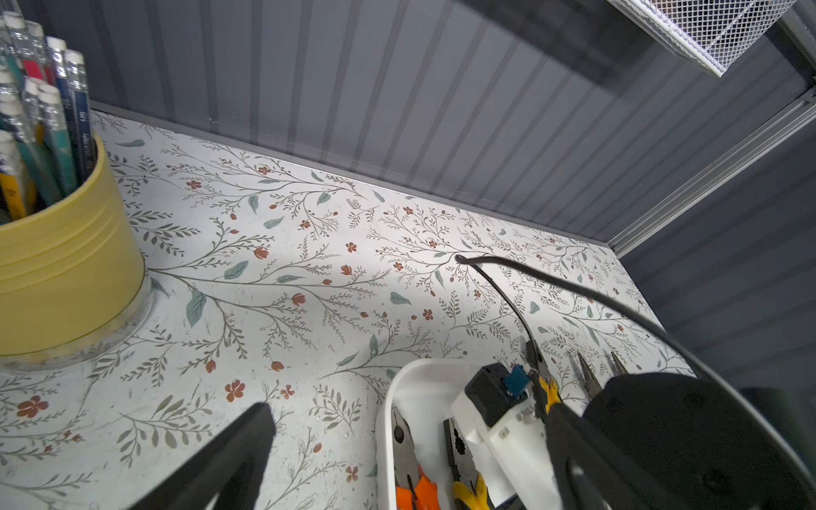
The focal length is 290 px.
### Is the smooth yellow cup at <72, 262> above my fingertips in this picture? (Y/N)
Y.

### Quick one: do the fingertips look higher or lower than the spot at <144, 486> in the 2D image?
Higher.

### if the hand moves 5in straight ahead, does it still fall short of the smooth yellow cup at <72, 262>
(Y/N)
N.

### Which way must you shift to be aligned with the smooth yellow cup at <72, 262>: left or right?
Left.

